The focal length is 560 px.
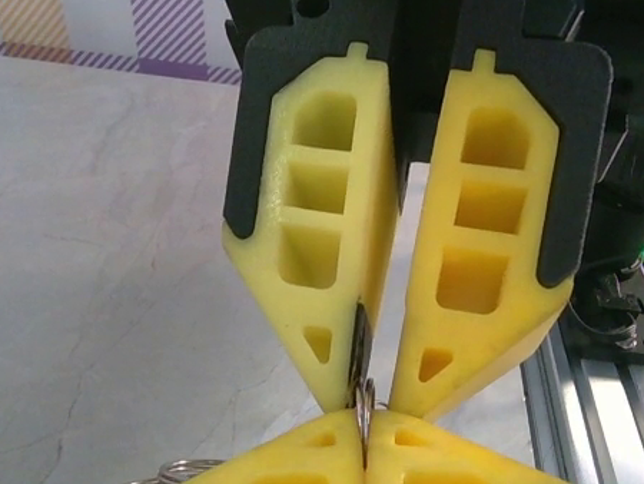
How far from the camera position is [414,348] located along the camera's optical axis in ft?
0.294

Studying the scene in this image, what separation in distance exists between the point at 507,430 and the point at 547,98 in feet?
0.832

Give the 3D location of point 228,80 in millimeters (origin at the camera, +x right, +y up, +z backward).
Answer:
(-117, 203, -714)

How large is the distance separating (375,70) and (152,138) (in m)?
0.466

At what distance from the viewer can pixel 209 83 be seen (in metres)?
0.629

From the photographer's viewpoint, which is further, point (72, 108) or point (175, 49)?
point (175, 49)

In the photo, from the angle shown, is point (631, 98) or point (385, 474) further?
point (631, 98)

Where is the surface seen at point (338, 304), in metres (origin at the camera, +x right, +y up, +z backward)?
(0.003, -0.010, -0.093)

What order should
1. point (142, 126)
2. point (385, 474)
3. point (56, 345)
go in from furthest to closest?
1. point (142, 126)
2. point (56, 345)
3. point (385, 474)

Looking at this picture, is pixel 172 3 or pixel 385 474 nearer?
pixel 385 474

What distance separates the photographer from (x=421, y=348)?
0.089 m

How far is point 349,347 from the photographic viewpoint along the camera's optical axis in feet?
0.303

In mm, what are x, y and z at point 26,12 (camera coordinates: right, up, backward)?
(-362, 282, -705)

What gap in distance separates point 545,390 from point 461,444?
27.7 centimetres

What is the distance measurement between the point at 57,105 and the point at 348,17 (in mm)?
546

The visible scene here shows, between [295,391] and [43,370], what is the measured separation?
0.453ft

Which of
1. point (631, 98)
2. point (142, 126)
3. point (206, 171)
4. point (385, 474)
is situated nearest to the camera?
point (385, 474)

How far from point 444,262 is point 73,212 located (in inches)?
15.64

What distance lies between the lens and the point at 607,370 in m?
0.332

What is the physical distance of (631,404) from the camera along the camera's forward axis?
315 millimetres

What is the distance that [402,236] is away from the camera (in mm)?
429

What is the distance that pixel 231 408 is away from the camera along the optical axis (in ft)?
0.995

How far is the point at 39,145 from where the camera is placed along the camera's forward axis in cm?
50.6
